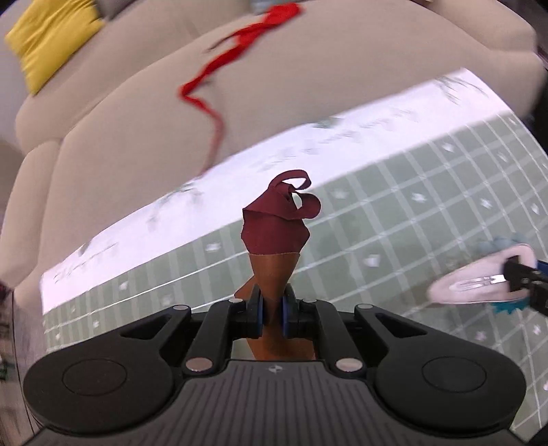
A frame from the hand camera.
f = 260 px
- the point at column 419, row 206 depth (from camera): 300 millimeters
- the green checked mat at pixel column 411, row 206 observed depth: 303 millimeters
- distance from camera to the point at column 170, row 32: 654 millimeters
